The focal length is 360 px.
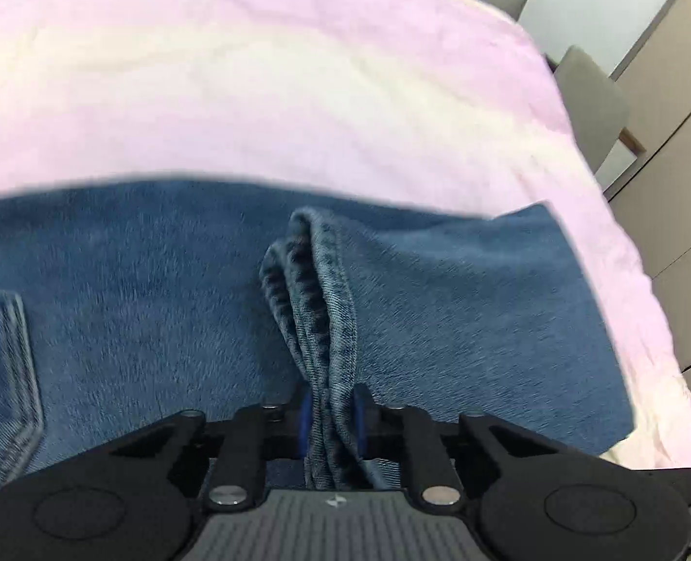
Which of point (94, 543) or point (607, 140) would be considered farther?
point (607, 140)

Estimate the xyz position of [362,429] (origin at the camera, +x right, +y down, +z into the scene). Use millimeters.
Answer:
(5, 44, 101)

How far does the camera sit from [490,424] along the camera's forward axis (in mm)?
87

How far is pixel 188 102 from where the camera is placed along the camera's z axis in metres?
0.286

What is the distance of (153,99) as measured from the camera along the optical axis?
0.273 m

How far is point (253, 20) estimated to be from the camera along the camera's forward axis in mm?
432

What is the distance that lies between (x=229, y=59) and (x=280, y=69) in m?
0.063

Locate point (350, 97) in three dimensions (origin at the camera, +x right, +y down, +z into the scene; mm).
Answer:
(7, -215, 386)

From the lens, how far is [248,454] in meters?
0.073

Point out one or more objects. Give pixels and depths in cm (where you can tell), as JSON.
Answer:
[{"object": "blue jeans", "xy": [164, 271]}, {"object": "pink bedcover", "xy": [286, 100], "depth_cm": 33.7}, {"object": "grey chair", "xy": [592, 105], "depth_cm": 82.0}]

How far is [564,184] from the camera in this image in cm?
49.2

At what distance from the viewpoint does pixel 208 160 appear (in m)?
0.255

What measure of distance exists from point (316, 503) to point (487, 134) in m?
0.538

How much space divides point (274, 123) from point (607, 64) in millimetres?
1753

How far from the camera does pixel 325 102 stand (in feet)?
1.181

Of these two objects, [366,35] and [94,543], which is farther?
[366,35]

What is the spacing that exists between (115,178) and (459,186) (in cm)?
32.5

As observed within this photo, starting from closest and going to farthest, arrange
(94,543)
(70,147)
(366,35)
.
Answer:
(94,543), (70,147), (366,35)
